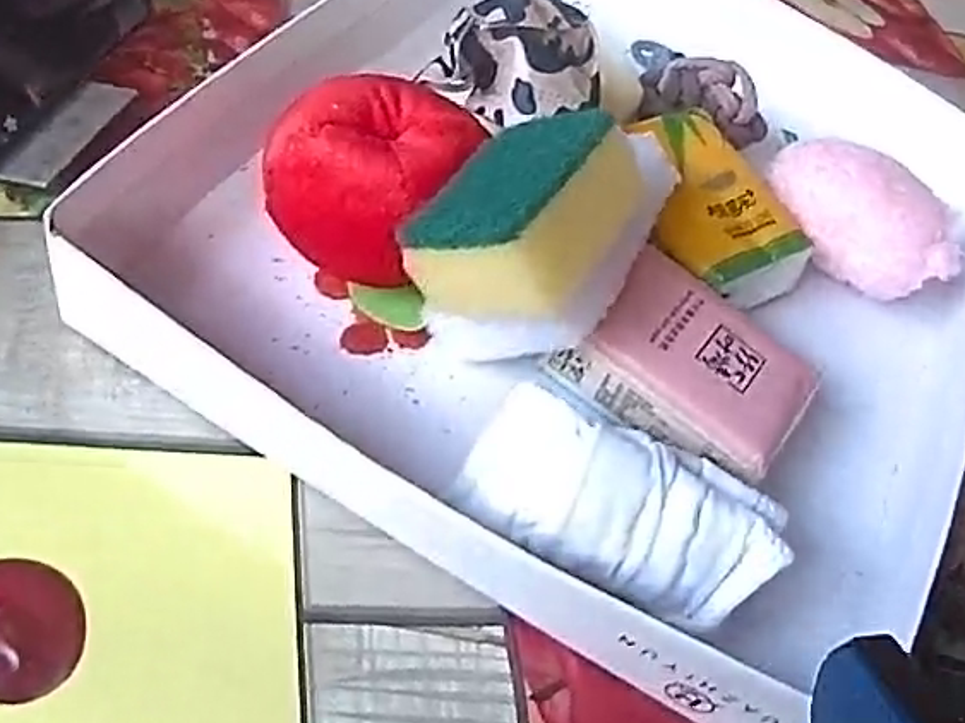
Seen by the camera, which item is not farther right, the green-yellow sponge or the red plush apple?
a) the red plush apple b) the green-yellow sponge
a) the red plush apple
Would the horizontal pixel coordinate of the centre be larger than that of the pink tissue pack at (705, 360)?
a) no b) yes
a) no
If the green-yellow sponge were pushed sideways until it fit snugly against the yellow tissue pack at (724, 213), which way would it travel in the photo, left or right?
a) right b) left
a) right
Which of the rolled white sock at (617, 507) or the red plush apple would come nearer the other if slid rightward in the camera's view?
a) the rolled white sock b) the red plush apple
b) the red plush apple
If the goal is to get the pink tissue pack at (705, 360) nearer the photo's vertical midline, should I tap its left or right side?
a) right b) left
a) right
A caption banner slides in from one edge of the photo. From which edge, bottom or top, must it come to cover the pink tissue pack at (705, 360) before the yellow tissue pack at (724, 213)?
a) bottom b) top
a) bottom
